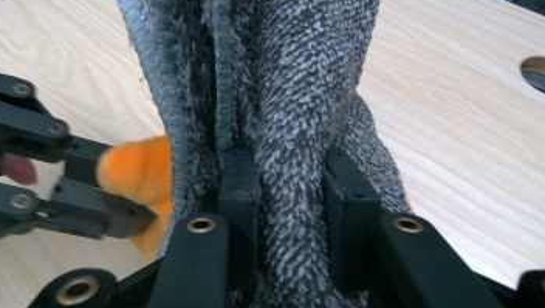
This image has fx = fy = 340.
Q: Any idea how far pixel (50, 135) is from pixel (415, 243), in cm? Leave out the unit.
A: 13.7
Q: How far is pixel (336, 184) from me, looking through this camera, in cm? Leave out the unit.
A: 7.8
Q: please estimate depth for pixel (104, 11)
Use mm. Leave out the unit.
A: 322
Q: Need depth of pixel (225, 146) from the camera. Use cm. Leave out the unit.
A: 9.1
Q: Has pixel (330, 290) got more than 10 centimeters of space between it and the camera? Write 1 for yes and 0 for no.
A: 0
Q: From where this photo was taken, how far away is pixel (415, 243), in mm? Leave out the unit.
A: 64
